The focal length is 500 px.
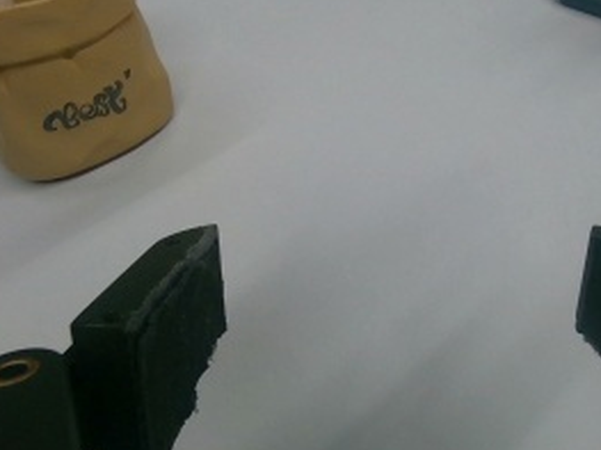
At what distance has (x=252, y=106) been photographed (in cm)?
25.3

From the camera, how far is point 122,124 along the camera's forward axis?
22.5 centimetres

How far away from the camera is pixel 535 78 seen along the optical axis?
250 millimetres

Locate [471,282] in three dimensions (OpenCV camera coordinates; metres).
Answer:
(0.067, 0.022, 0.188)

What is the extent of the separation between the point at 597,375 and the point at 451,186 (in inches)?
3.74

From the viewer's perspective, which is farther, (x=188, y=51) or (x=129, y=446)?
(x=188, y=51)

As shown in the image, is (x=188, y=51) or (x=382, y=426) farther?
(x=188, y=51)

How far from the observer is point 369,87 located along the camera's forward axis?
0.25 m

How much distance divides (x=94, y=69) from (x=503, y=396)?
19.4cm

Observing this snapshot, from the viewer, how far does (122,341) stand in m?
0.07

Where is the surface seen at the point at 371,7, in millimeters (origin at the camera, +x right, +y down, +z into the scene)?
(43, -130, 292)

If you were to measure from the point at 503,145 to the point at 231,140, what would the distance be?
0.13 meters

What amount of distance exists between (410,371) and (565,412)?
54 millimetres

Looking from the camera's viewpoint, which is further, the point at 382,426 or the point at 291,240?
the point at 291,240

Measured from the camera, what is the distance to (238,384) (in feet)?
0.57

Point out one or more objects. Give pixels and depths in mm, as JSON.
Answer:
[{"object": "tan fabric pouch", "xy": [58, 76], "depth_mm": 195}]

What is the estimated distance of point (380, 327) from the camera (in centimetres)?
18.1

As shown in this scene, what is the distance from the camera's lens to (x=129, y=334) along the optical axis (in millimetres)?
67
